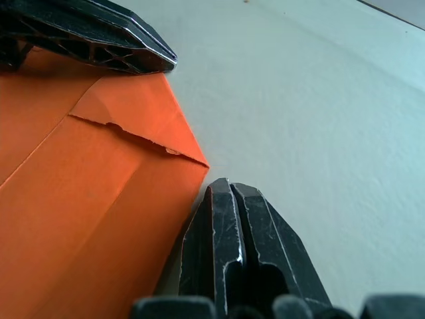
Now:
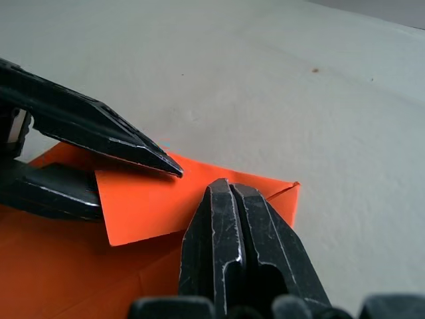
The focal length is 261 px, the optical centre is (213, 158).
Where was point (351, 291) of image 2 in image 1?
[246, 131]
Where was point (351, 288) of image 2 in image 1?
[246, 129]
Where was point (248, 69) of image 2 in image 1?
out of view
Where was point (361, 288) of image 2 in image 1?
[253, 130]
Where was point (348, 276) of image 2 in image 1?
[245, 123]
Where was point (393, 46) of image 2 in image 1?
out of view
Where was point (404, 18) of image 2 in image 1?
out of view
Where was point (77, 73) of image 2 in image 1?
out of view
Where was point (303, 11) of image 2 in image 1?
out of view
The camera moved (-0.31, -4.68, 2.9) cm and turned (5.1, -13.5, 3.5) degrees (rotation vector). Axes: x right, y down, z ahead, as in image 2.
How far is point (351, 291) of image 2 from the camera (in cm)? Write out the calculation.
Match in image 1: (246, 131)
Lens distortion: small
With the camera's turn undone = (246, 131) rotated by (-5.1, 13.5, -3.5) degrees = (310, 149)
Shift in y = 149 − 291 = -142 px
Pixels from centre = 149 − 158 = -9 px
Depth = (focal length × move down − pixels from centre × move ahead) / shift = (261 × (-4.68) − (-9) × 2.9) / (-142) = (-1221.48 − (-26.1)) / (-142) = -1195.38 / (-142) = 8.4 cm
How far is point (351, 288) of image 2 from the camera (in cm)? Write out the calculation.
Match in image 1: (246, 129)
Lens distortion: small
With the camera's turn undone = (246, 129) rotated by (-5.1, 13.5, -3.5) degrees = (310, 147)
Shift in y = 147 − 288 = -141 px
Pixels from centre = 147 − 158 = -11 px
Depth = (focal length × move down − pixels from centre × move ahead) / shift = (261 × (-4.68) − (-11) × 2.9) / (-141) = (-1221.48 − (-31.9)) / (-141) = -1189.58 / (-141) = 8.4 cm
